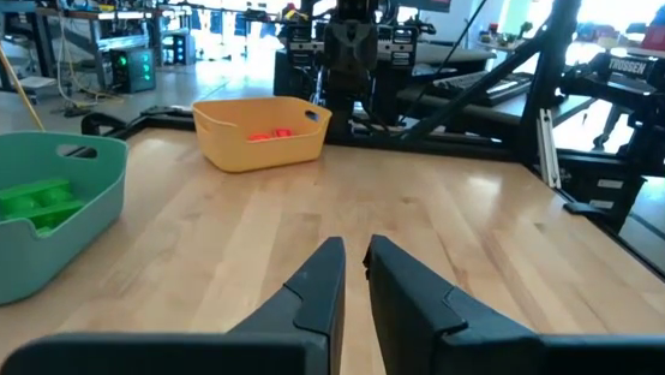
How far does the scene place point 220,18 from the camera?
468.1 centimetres

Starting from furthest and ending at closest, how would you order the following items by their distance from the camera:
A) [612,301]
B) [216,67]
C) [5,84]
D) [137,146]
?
[216,67]
[5,84]
[137,146]
[612,301]

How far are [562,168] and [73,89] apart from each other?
188.05 inches

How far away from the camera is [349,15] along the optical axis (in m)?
0.552

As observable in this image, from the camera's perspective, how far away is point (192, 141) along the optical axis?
26.78 inches

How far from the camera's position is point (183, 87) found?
14.162 ft

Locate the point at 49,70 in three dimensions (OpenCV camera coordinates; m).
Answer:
(-3.023, -1.251, 4.048)

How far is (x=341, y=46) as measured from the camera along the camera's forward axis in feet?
1.675

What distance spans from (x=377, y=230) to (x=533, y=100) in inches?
17.80

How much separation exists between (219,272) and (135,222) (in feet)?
0.441

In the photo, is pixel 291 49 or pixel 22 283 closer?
pixel 22 283

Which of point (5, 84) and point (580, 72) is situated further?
point (5, 84)

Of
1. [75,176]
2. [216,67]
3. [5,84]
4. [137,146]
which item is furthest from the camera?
[216,67]

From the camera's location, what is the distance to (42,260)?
297 millimetres

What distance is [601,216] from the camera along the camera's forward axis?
0.554 m

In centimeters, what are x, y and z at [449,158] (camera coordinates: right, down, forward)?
(21.9, -5.5, 73.6)

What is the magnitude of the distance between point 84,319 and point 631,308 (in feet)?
1.579

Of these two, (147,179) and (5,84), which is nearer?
(147,179)

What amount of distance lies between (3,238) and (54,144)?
7.78 inches

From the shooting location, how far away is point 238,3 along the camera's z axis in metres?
4.283

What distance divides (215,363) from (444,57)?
1.155 metres

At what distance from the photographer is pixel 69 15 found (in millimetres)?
3748

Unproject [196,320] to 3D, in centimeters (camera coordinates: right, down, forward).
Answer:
(-10.7, 10.4, 30.0)
